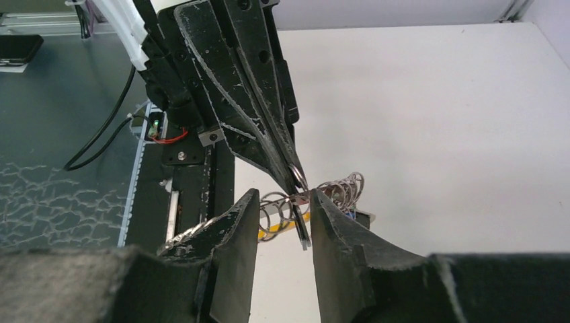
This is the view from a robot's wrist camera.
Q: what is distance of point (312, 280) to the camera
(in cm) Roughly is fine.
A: 40
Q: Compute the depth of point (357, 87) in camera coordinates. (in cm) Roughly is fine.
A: 58
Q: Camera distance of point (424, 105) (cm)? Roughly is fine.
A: 56
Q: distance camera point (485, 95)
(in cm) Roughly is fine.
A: 57
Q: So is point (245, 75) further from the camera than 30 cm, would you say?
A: no
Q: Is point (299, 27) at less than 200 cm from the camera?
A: yes
